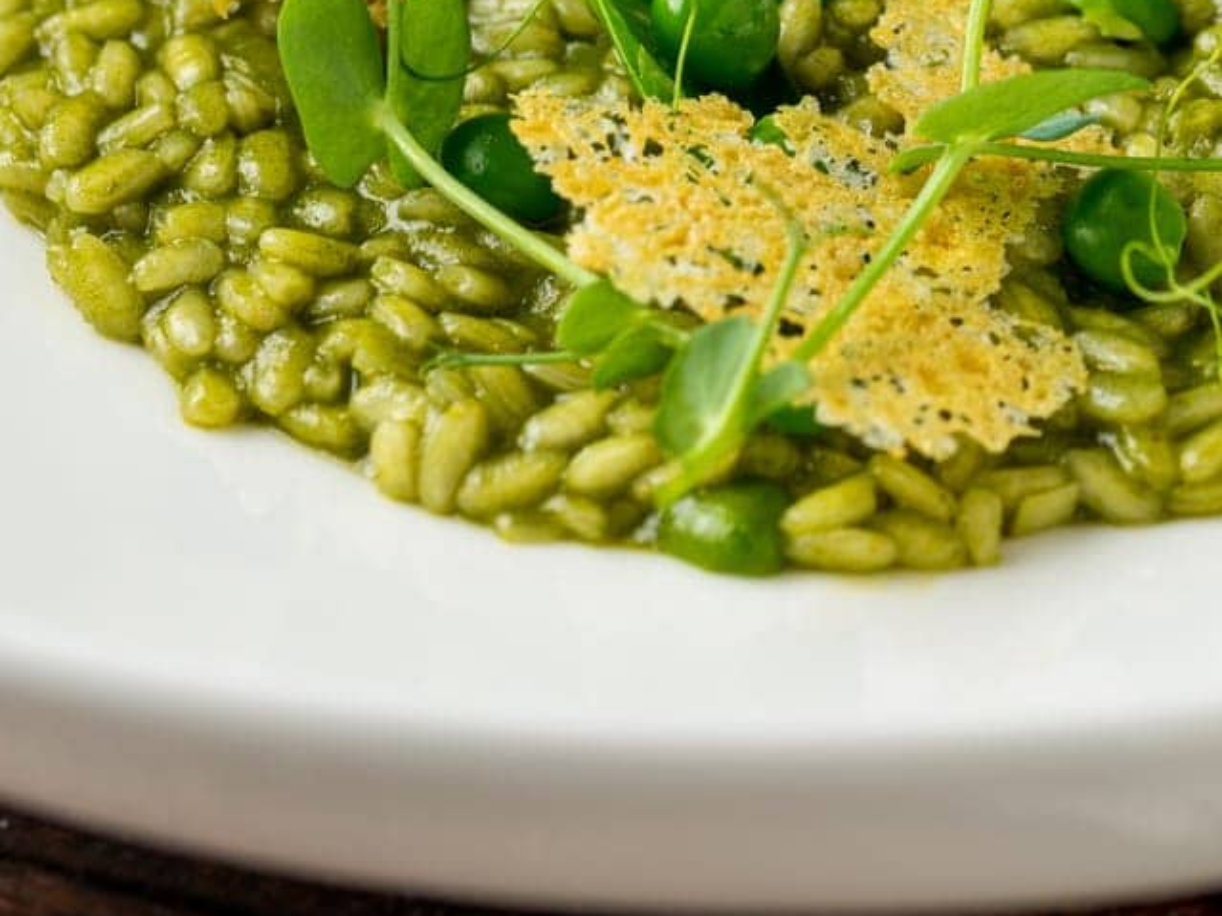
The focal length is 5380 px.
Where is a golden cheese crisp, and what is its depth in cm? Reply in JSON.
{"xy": [846, 207], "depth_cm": 38.1}
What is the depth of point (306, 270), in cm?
38.8
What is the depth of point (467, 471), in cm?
37.2
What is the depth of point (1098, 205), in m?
0.385
